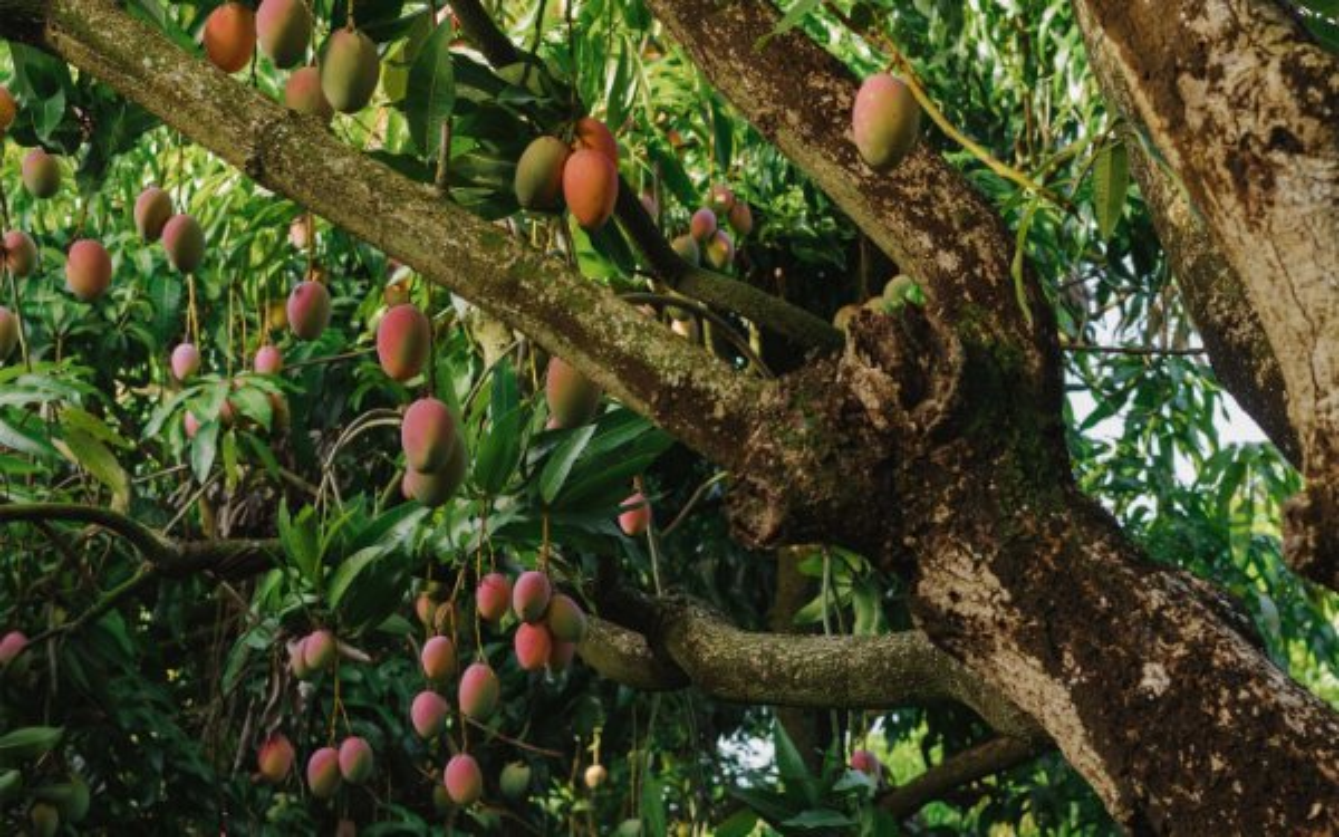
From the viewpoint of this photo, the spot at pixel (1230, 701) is 2.76 m away.
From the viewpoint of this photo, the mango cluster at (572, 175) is 3.33 m away.
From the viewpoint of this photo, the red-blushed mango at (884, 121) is 3.17 m away.
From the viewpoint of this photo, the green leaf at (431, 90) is 3.21 m away.
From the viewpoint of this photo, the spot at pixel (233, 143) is 3.07 m away.
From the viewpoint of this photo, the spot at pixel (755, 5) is 3.44 m away.
